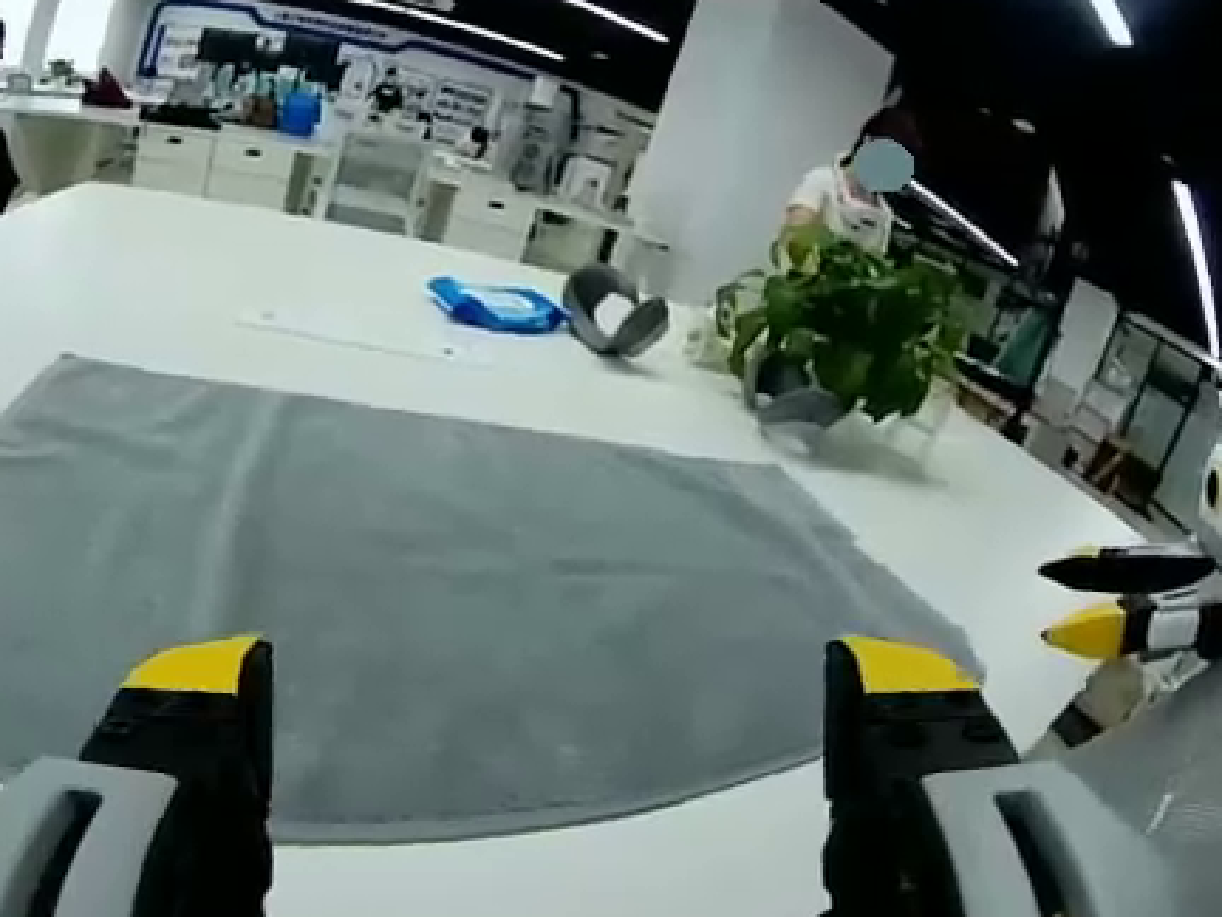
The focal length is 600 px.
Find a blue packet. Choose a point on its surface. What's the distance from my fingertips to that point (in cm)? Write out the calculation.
Where the fingertips would meet: at (563, 605), depth ≈ 12.4 cm
Blue packet: at (485, 307), depth ≈ 76.1 cm
Ahead = object depth - fingertip depth = 76.1 - 12.4 = 63.7 cm
Right of the fingertips ≈ -11.3 cm
Down from the fingertips ≈ -13.7 cm
Distance = sqrt(ahead^2 + right^2 + down^2) = sqrt(63.7^2 + (-11.3)^2 + (-13.7)^2) = 66.1 cm
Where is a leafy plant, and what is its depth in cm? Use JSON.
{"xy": [861, 321], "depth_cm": 72.7}
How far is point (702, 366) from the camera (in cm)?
93.6
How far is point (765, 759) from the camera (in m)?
0.248
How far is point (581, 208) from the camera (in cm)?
341.4
